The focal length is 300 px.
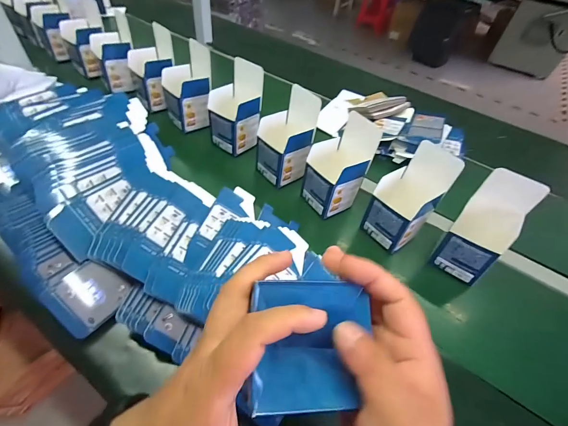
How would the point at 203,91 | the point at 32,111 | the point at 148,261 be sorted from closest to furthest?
1. the point at 148,261
2. the point at 32,111
3. the point at 203,91

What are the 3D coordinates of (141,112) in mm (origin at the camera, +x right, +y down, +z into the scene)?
(-299, -210, 629)

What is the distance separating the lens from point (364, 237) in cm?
59.6

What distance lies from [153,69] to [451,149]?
0.756m

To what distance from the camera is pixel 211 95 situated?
66.3cm

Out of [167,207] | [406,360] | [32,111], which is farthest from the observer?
[32,111]

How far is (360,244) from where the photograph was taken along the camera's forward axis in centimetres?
60.3

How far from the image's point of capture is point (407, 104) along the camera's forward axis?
2.814 ft

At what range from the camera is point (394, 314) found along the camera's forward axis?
0.201m

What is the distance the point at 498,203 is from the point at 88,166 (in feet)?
2.129

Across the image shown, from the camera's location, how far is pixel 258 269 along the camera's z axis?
216 millimetres

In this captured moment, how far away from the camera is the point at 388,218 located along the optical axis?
53.2 cm

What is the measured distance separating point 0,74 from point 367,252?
81.7 cm

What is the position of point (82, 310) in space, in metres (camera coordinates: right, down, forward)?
(-0.270, 0.130, 0.402)

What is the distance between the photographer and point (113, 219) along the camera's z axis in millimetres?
442

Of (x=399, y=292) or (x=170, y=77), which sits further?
(x=170, y=77)

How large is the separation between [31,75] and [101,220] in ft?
1.506

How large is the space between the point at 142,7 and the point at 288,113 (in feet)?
3.942

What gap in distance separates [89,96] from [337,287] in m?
0.676

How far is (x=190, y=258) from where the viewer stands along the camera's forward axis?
437 mm

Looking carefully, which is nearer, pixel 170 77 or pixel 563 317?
pixel 563 317

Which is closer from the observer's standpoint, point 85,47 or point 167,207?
point 167,207

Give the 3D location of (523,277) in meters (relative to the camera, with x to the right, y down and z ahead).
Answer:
(0.441, 0.119, 0.554)
